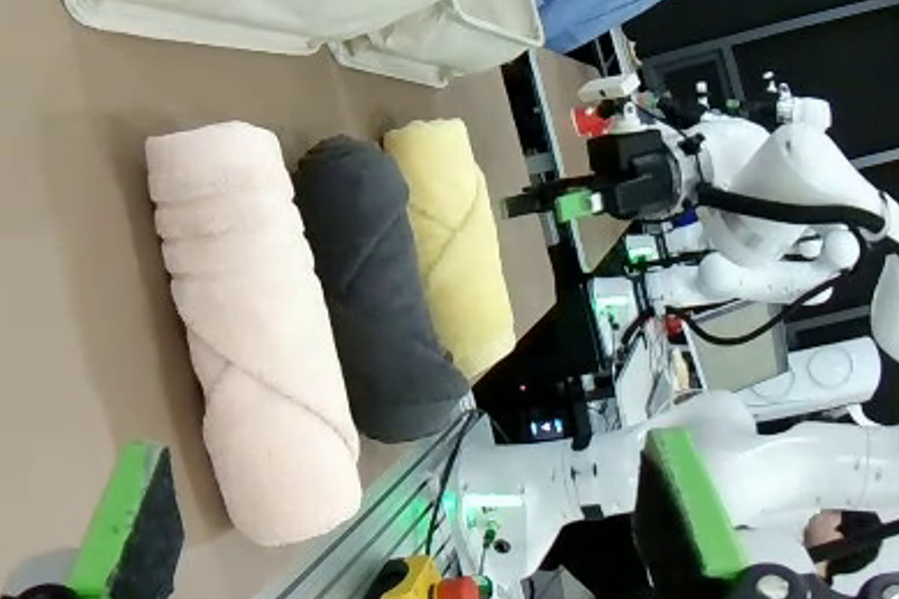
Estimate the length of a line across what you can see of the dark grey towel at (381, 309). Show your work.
True size ~ 20.6 cm
Opposite edges: (330, 138), (420, 435)
Apparent size = sqrt((420 - 330)**2 + (435 - 138)**2) = 310 px
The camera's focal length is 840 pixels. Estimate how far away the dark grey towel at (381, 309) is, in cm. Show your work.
Distance = focal length * true size / apparent size = 840 * 20.6 / 310 = 55.8 cm
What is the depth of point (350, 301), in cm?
54.0
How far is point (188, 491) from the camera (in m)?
0.407
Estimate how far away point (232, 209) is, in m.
0.405
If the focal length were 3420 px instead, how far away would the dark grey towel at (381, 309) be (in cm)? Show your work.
Distance = focal length * true size / apparent size = 3420 * 20.6 / 310 = 227.3 cm
